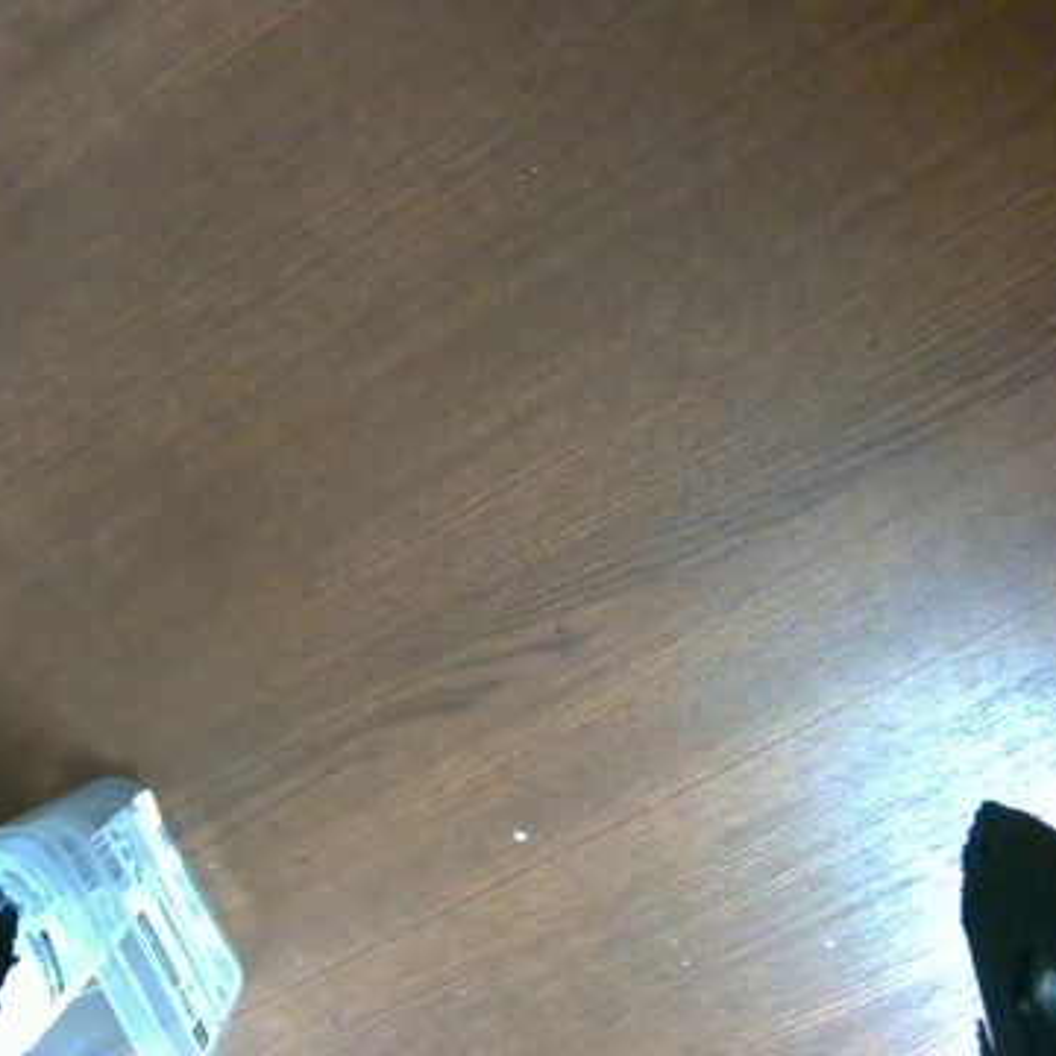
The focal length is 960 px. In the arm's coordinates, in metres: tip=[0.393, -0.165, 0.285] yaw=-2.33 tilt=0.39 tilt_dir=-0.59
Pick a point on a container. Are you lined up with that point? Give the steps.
Container: pixel (127, 969)
Spot straight below the gripper: (487, 575)
Offset right in the picture ≈ -0.119 m
Offset up in the picture ≈ -0.127 m
Picture right, in the arm's axes = (cos(yaw), sin(yaw)) = (cos(-2.33), sin(-2.33)) = (-0.688, -0.725)
Picture up, in the arm's axes = (-sin(yaw), cos(yaw)) = (0.725, -0.688)
Move = offset right · picture right + offset up · picture up = -0.119 · (-0.688, -0.725) + (-0.127) · (0.725, -0.688) = (-0.010, 0.174) m
Target = tip + move = (0.393, -0.165) + (-0.010, 0.174) = (0.383, 0.009) m
Length of the move = √((-0.010)² + 0.174²) = 0.174 m
Lined up (within 0.02 m)? 0.174 ≥ 0.02, so no
